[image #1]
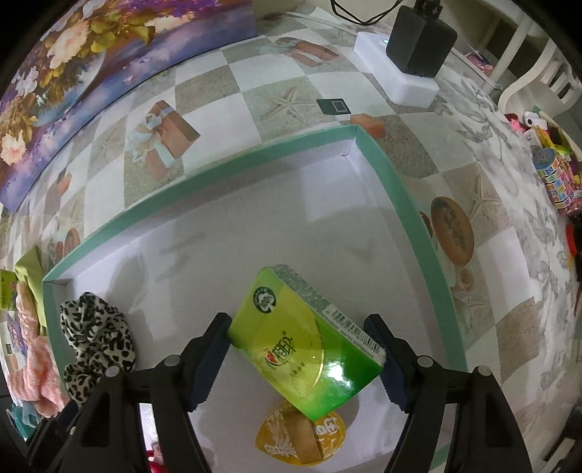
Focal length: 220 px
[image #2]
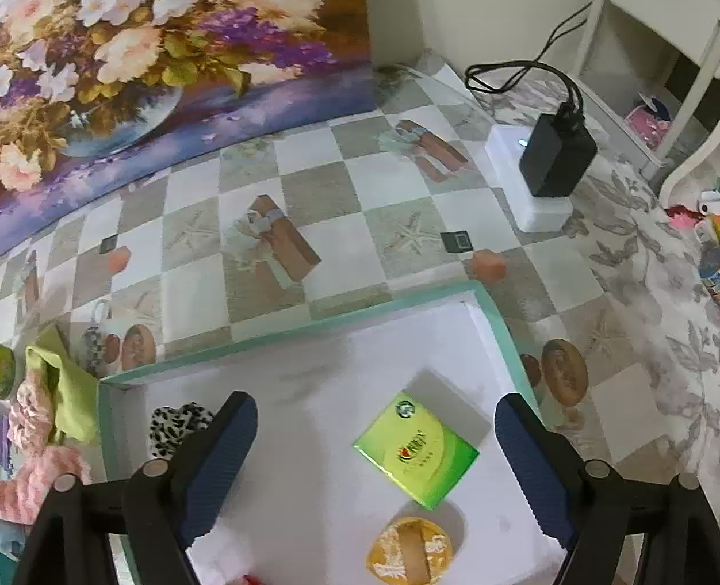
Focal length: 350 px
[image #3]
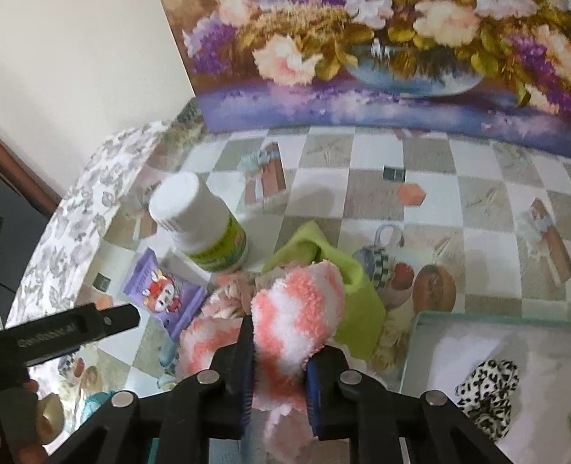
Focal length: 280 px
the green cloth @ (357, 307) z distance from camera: 21 centimeters
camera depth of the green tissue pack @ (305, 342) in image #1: 8 centimeters
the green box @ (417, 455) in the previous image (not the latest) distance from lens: 19 centimeters
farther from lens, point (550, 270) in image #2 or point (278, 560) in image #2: point (550, 270) in image #2
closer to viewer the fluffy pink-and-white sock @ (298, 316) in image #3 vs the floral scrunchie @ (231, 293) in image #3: the fluffy pink-and-white sock
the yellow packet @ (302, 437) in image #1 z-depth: 10 centimeters
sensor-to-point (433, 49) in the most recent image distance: 24 centimeters
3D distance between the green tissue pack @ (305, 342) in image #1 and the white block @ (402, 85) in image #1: 22 centimeters
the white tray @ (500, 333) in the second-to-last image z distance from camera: 22 centimeters
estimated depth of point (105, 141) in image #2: 29 centimeters
